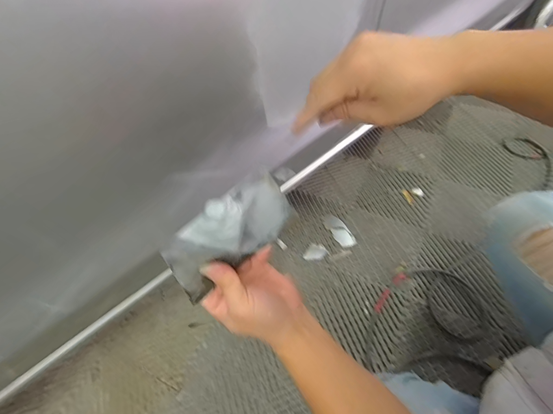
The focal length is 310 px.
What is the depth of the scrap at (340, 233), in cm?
87.9
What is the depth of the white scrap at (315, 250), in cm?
84.5
